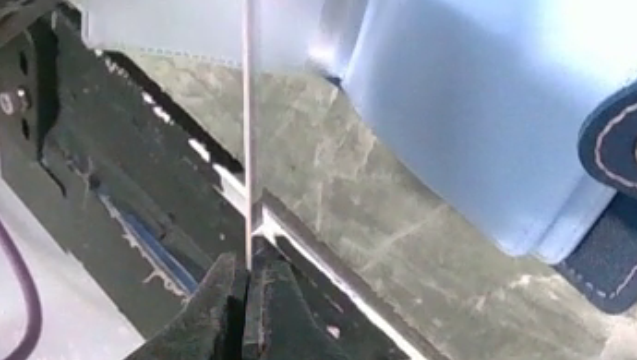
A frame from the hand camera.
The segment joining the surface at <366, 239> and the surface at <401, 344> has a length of 3.2 centimeters.
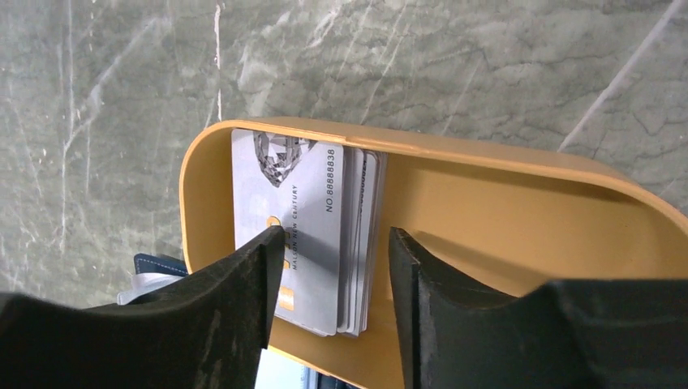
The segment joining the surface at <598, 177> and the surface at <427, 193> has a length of 6.9 centimeters.
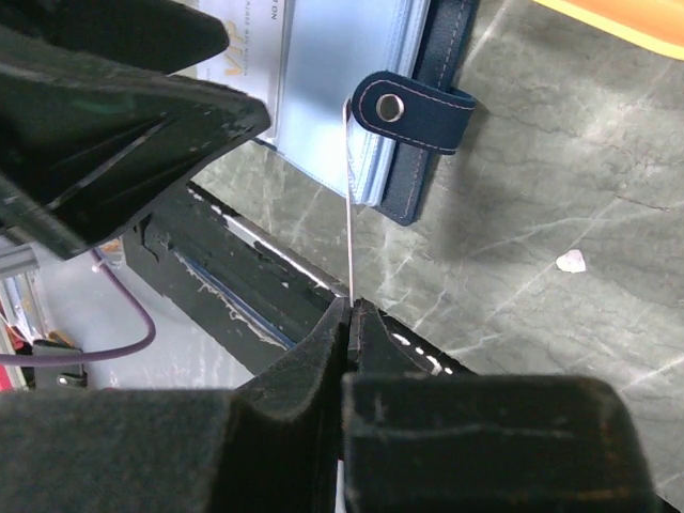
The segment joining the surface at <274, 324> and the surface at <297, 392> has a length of 23.8 centimeters.
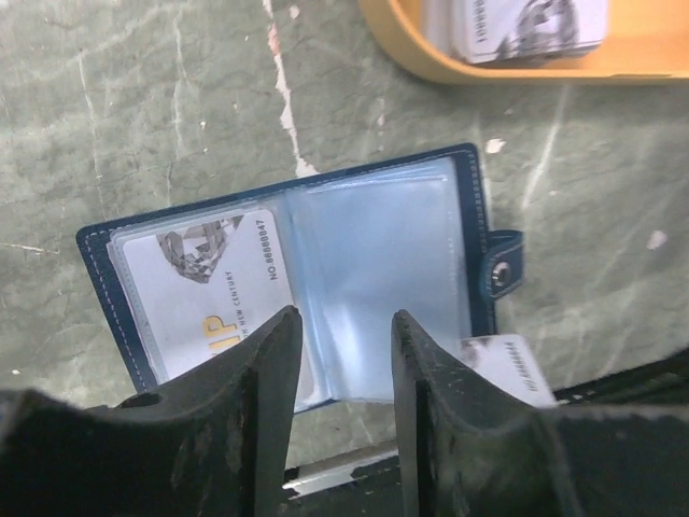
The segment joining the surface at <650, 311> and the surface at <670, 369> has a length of 11.3 centimeters.
